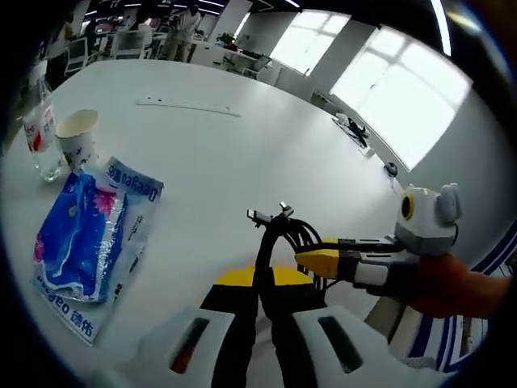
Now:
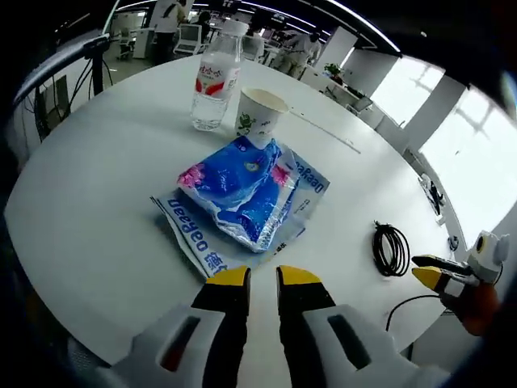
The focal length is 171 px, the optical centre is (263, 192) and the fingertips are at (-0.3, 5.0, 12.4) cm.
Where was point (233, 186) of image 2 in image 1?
[55, 246]
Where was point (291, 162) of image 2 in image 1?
[114, 179]
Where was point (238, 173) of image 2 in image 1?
[60, 227]
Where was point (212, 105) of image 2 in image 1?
[46, 154]
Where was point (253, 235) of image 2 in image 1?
[90, 286]
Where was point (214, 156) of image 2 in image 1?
[50, 214]
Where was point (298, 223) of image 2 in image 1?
[132, 251]
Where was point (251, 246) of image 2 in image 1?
[87, 301]
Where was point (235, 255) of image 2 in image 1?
[88, 308]
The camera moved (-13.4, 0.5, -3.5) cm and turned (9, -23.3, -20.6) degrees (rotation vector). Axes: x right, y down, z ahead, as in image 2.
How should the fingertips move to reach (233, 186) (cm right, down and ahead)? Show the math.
Match in image 1: (55, 246)
Lens distortion: too large to triangulate
Depth ≈ 15.9 cm
Right of the camera = (x − centre x) × depth ÷ focal length = (233 − 263) × 15.9 ÷ 171 = -2.8 cm
Down from the camera = (y − centre y) × depth ÷ focal length = (186 − 192) × 15.9 ÷ 171 = -0.6 cm
From the fingertips = (right, down, depth) − fingertips = (-2.8, -0.6, 15.9) − (-0.3, 5.0, 12.4) = (-2.5, -5.6, 3.5) cm
If I closed now, would that point be between the fingertips? no
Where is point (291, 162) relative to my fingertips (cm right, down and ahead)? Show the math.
Match in image 1: (114, 179)
Lens distortion: too large to triangulate
Depth ≈ 23.3 cm
Right of the camera = (x − centre x) × depth ÷ focal length = (291 − 263) × 23.3 ÷ 171 = 3.8 cm
Down from the camera = (y − centre y) × depth ÷ focal length = (162 − 192) × 23.3 ÷ 171 = -4.1 cm
From the fingertips = (right, down, depth) − fingertips = (3.8, -4.1, 23.3) − (-0.3, 5.0, 12.4) = (4.1, -9.1, 10.9) cm
If I closed now, would that point be between the fingertips? no
